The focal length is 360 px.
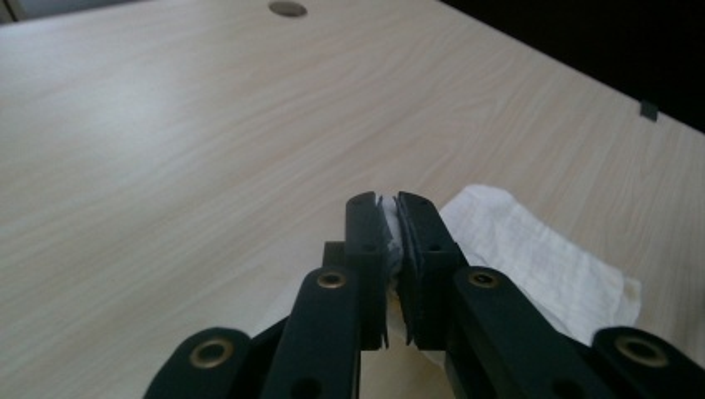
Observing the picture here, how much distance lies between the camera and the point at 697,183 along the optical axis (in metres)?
0.378

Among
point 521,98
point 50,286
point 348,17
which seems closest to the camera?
point 50,286

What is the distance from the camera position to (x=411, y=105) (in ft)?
1.204

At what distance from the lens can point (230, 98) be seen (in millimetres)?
318

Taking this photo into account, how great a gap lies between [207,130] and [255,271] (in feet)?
0.439

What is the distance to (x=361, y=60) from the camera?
407 millimetres

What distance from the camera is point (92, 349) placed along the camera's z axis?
17.6 cm

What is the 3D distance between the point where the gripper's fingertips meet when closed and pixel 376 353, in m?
0.119

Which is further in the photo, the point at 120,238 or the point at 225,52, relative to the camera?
the point at 225,52

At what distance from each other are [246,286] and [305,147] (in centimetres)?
13.0

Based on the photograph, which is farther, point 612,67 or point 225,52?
point 612,67

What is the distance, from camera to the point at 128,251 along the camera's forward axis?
8.32 inches

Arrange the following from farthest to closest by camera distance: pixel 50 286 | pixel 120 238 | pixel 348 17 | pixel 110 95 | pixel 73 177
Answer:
pixel 348 17 > pixel 110 95 > pixel 73 177 > pixel 120 238 > pixel 50 286

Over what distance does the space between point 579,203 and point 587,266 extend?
0.241 feet

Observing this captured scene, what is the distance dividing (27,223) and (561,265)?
35.2cm

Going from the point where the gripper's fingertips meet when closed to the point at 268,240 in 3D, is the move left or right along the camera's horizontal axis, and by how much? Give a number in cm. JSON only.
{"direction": "left", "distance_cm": 6.4}

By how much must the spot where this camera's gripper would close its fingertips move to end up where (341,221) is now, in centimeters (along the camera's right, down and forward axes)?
(-1.7, 1.0, 14.3)

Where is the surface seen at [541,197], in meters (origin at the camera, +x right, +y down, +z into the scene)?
(0.167, -0.002, 0.315)

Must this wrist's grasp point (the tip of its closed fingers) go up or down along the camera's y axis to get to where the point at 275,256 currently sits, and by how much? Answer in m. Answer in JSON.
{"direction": "down", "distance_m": 0.030}

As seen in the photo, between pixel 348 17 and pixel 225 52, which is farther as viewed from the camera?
pixel 348 17

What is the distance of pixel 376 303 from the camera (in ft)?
0.239

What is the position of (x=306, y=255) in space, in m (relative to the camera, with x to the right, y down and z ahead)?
(-0.028, 0.036, 0.233)

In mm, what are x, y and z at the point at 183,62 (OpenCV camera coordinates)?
(-159, -130, 341)

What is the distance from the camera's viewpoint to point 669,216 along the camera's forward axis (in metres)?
0.332

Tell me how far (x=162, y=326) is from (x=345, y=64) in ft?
1.025

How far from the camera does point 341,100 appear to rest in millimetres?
349

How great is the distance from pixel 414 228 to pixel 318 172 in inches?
8.19
